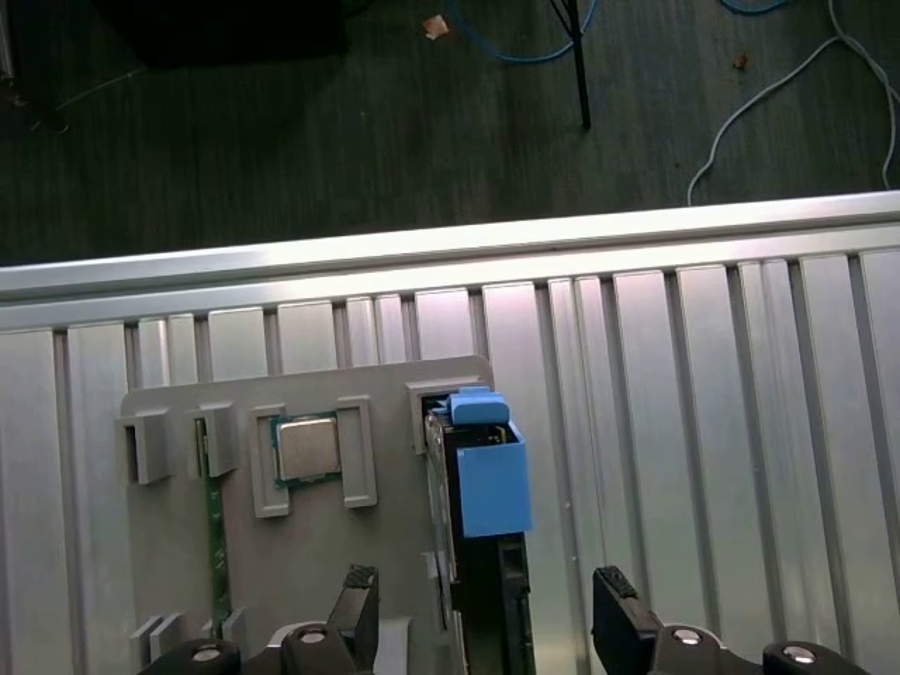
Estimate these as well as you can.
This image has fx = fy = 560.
What width must the gripper clear to close on the small square silver chip at (307, 453), in centimeters? Tell me briefly. Just about 3.1 cm.
